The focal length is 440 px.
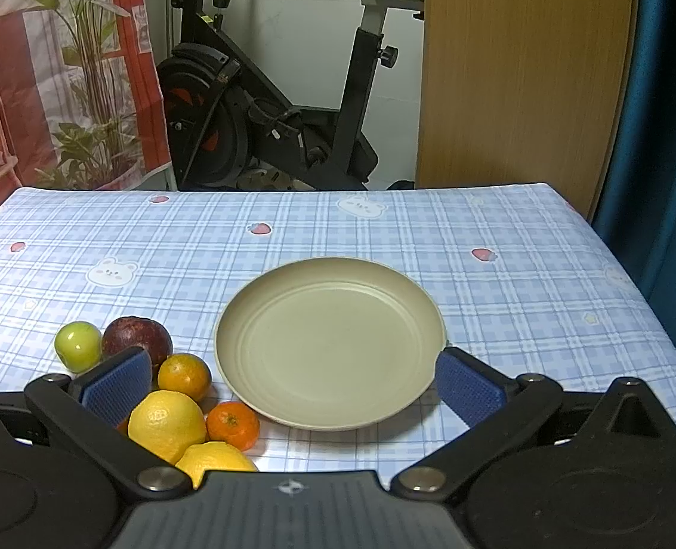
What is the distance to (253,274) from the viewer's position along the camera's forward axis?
49.0 centimetres

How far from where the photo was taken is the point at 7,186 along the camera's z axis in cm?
89.3

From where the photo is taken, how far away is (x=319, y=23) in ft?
4.41

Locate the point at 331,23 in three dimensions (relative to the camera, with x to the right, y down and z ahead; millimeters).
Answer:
(-6, -830, 1332)

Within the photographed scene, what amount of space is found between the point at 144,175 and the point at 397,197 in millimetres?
1011

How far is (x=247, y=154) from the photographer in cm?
134.8

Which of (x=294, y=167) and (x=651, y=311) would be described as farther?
(x=294, y=167)

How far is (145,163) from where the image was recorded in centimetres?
129.9

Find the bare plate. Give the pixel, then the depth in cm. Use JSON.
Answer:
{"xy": [330, 344], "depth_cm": 40.8}

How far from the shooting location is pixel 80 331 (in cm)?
35.6

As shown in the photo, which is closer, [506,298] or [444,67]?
[506,298]

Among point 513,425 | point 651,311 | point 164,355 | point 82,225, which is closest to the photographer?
point 513,425

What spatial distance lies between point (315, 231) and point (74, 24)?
941 mm

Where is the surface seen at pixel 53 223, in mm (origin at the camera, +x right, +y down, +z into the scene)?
(-430, -74, 583)

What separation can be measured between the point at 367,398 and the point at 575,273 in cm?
28.8

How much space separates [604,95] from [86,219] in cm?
78.4

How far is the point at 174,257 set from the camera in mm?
518

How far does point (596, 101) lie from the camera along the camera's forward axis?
1.775 feet
